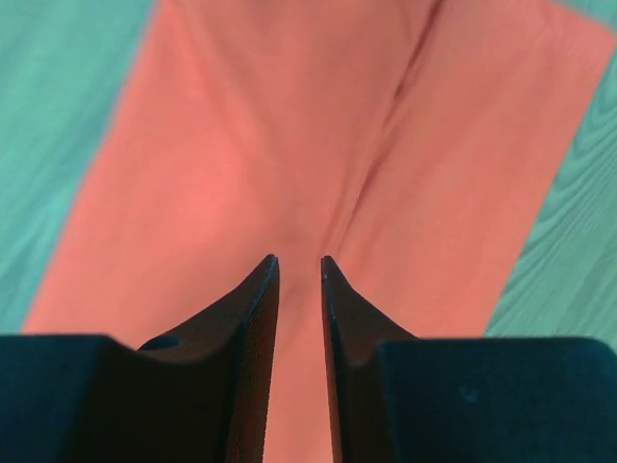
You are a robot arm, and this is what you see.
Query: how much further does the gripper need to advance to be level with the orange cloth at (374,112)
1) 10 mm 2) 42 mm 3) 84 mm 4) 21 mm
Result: 3
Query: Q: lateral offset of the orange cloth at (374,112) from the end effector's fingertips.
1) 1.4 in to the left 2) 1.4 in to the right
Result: 2
